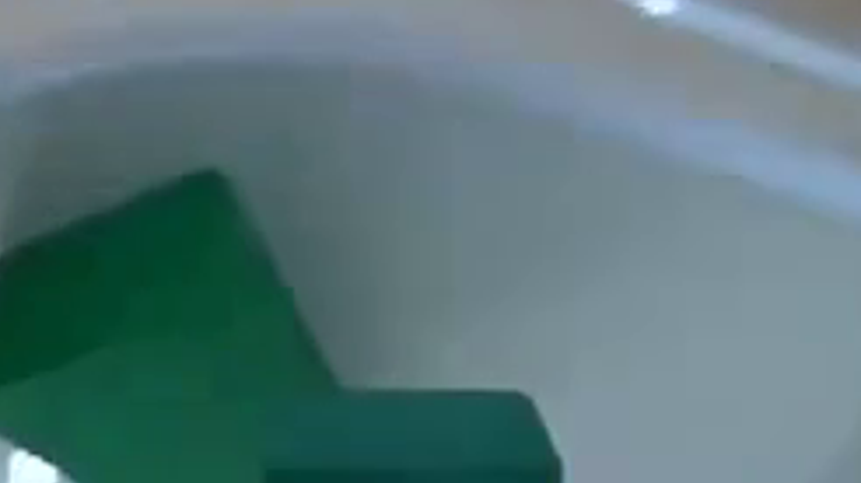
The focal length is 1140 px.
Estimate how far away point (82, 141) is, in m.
0.132
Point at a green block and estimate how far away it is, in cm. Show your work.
Pixel: (141, 348)
Edge pixels: (76, 481), (247, 221)
Size in pixels = √((247 − 76)² + (481 − 221)²) = 311 px
True size ≈ 3.8 cm
Distance from the camera = focal length × true size / size in pixels = 1140 × 3.8 / 311 = 13.9 cm
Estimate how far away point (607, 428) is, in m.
0.164
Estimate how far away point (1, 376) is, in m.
0.135
